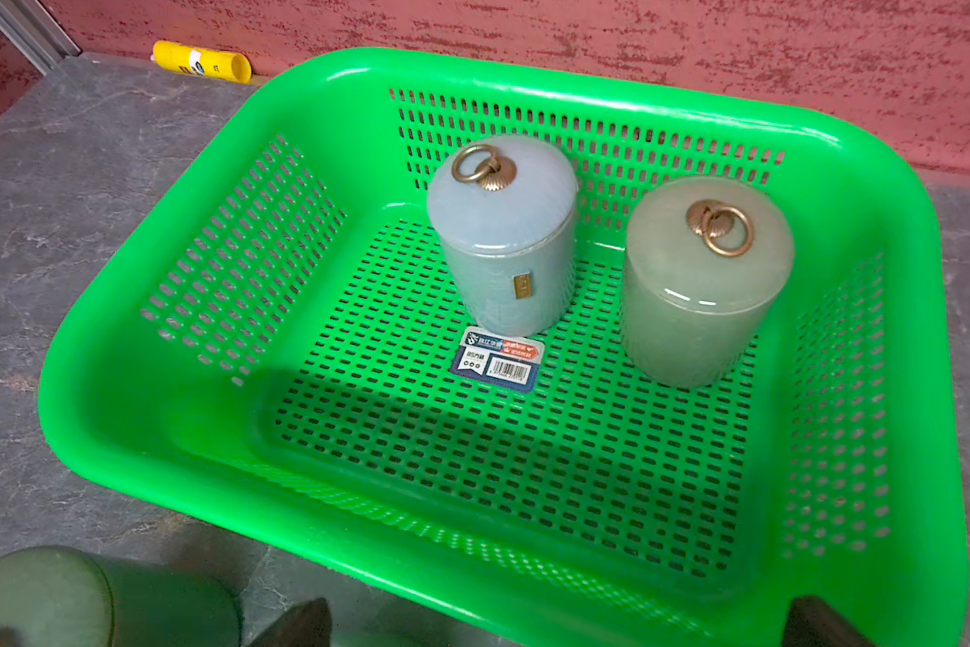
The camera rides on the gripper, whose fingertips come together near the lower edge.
[INFO] the green basket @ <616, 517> separation from fingertips (centimetres): 17.4
[INFO] lateral move to align with the small sticker @ <497, 359> (centimetres; count left as positive): 3.4
